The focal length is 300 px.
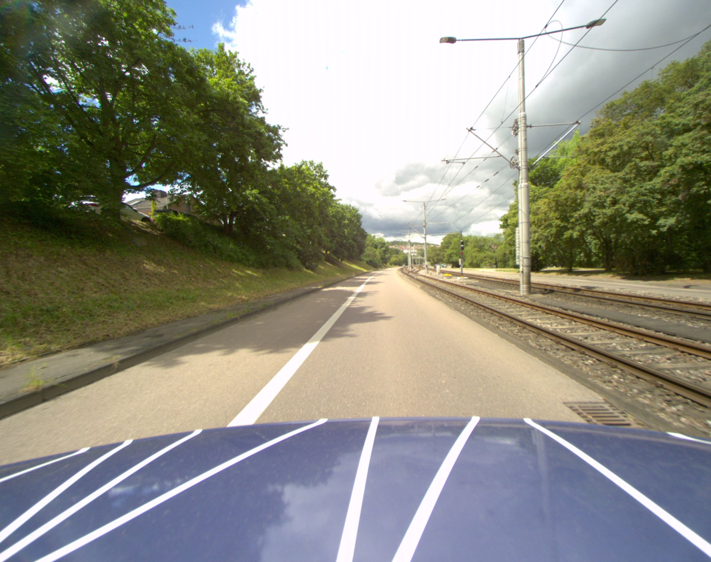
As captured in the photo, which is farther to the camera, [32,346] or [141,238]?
[141,238]

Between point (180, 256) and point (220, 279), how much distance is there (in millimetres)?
2490

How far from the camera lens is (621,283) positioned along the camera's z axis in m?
17.4

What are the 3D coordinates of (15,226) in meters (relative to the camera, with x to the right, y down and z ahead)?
(-11.20, -1.82, 10.60)

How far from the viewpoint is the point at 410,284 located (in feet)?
77.1

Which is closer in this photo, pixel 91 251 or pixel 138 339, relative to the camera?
pixel 138 339

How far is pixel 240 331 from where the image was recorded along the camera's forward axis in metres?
8.45

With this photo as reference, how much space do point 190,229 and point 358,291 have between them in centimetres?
1154

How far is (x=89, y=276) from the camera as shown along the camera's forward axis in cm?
991

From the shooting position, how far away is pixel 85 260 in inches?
425

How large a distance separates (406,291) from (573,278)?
14794mm

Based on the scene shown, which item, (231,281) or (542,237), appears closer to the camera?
(231,281)

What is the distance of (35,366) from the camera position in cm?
547

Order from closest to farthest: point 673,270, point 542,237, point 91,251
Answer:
point 91,251
point 673,270
point 542,237

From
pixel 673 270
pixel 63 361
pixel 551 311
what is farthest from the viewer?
pixel 673 270

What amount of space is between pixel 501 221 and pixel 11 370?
175 ft

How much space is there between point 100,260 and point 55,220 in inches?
106

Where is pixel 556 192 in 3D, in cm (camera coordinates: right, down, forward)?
(1634, -714, 2247)

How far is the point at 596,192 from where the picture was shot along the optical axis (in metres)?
17.6

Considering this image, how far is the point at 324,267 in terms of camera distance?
4049 centimetres

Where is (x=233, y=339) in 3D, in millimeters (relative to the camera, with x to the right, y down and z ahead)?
(-2935, 1414, 7514)

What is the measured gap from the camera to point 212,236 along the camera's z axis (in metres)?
21.0

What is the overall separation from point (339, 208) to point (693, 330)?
48.8 meters
